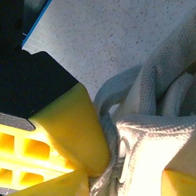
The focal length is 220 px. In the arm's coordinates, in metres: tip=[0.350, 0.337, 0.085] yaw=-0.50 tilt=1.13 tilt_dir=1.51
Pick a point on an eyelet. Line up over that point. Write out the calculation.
Eyelet: pixel (122, 147)
Where the gripper would land: (130, 182)
Gap right in the picture ≈ 0.001 m
Gap up in the picture ≈ 0.013 m
Picture right, in the arm's axes = (cos(yaw), sin(yaw)) = (cos(-0.50), sin(-0.50)) = (0.878, -0.479)
Picture up, in the arm's axes = (-sin(yaw), cos(yaw)) = (0.479, 0.878)
Move = gap right × picture right + gap up × picture up = 0.001 × (0.878, -0.479) + 0.013 × (0.479, 0.878) = (0.007, 0.011) m
Goal = tip + move = (0.350, 0.337) + (0.007, 0.011) = (0.357, 0.348) m
Distance to move = √(0.007² + 0.011²) = 0.013 m
Lined up to begin with (within 0.02 m)? 0.013 < 0.02, so yes
